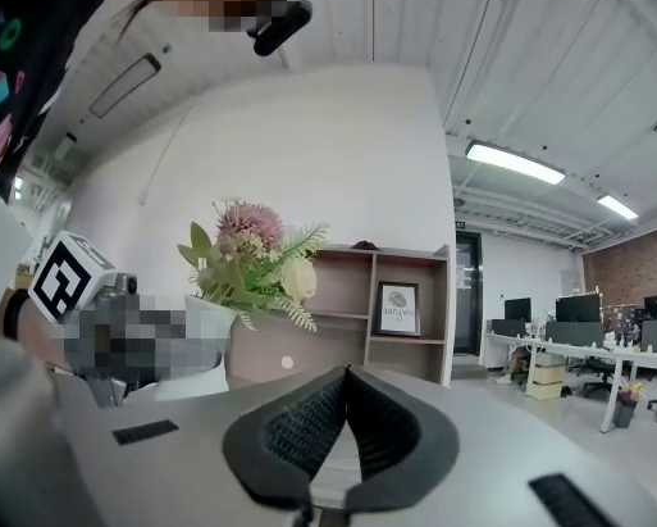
How far is the spot at pixel (398,421) from where the picture was taken (mm)? Number only.
60
The spot at pixel (415,431) — depth (mm)? Number only.
49
the spot at pixel (299,443) or the spot at pixel (363,382) nearer to camera
spot at pixel (299,443)
Is the spot at pixel (295,390) out past 50 millimetres from the camera? Yes or no?
yes
What is the direct line distance between the spot at pixel (299,443) and the spot at pixel (295,390) (mm)? Number only.
23
